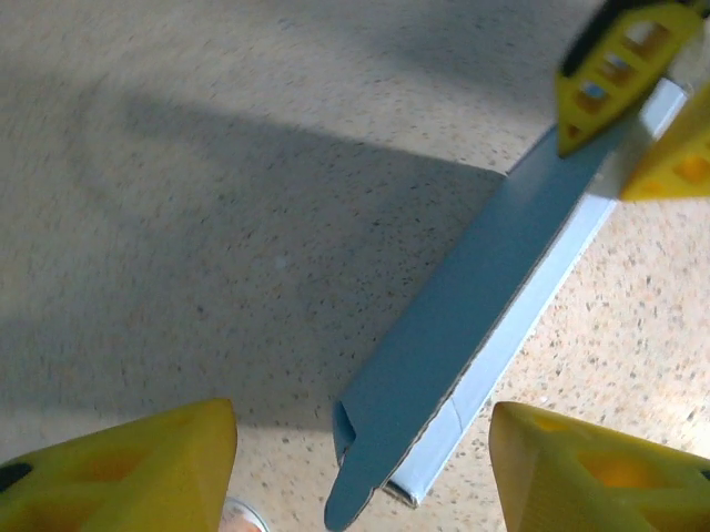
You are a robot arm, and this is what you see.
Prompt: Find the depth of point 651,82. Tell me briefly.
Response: 0.140 meters.

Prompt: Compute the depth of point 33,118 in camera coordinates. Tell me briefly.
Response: Close to 0.357 meters.

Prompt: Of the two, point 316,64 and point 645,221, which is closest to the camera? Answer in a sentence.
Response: Point 645,221 is nearer the lens.

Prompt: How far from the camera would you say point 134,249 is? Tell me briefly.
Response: Looks like 0.315 meters.

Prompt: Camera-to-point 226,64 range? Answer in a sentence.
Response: That's 0.360 meters.

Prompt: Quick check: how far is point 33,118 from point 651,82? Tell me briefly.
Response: Estimated: 0.430 meters.

